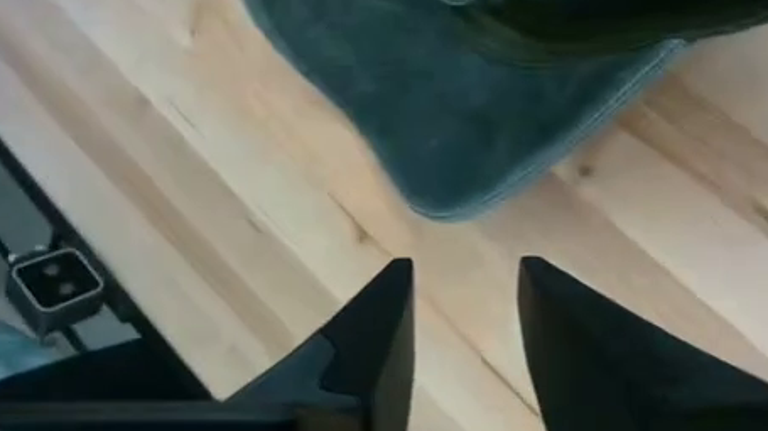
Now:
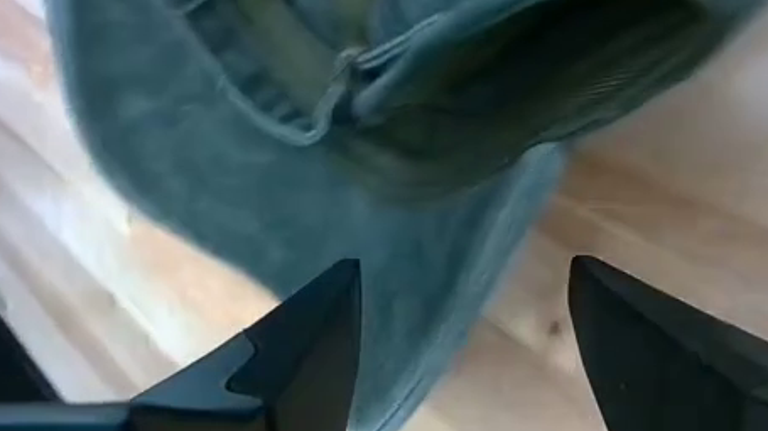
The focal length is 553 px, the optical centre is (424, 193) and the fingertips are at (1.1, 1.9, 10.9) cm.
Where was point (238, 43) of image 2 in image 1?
out of view
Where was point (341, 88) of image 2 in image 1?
out of view
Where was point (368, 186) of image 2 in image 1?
[482, 49]
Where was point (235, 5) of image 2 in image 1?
out of view
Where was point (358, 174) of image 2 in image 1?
[476, 38]
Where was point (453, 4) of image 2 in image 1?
out of view
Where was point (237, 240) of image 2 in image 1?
[334, 68]
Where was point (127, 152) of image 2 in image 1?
out of view
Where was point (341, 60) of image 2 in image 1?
out of view
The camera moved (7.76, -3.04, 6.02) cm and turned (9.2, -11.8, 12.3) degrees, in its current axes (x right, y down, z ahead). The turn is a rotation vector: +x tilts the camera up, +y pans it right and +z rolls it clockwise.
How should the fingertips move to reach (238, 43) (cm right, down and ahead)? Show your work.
Match in image 1: out of view, so can't triangulate
Depth by eye ≈ 17.2 cm
Right of the camera = (x − centre x) × depth ÷ focal length = (238 − 424) × 17.2 ÷ 553 = -5.8 cm
Down from the camera = (y − centre y) × depth ÷ focal length = (43 − 193) × 17.2 ÷ 553 = -4.7 cm
From the fingertips = (right, down, depth) − fingertips = (-5.8, -4.7, 17.2) − (1.1, 1.9, 10.9) = (-6.9, -6.6, 6.3) cm
Is that point where the fingertips would close? no
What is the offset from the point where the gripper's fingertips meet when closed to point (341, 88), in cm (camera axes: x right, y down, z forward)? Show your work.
Match in image 1: out of view, so can't triangulate
Depth by eye ≈ 15.5 cm
Right of the camera = (x − centre x) × depth ÷ focal length = (341 − 424) × 15.5 ÷ 553 = -2.3 cm
Down from the camera = (y − centre y) × depth ÷ focal length = (88 − 193) × 15.5 ÷ 553 = -2.9 cm
From the fingertips = (right, down, depth) − fingertips = (-2.3, -2.9, 15.5) − (1.1, 1.9, 10.9) = (-3.4, -4.8, 4.6) cm
Is that point where the fingertips would close? no
